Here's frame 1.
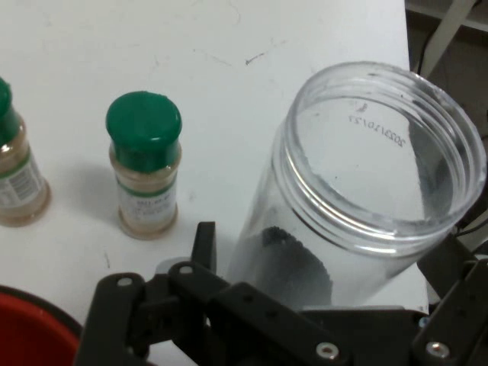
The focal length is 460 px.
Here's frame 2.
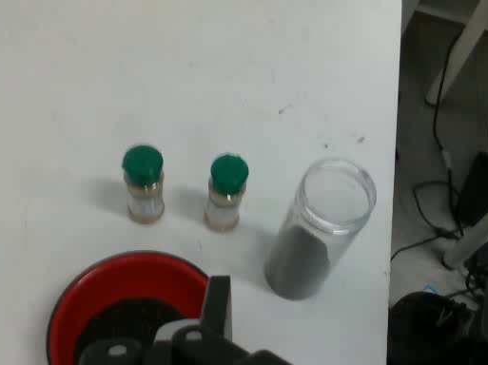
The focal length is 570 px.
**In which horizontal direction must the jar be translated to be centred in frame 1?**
right

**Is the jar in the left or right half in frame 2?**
right

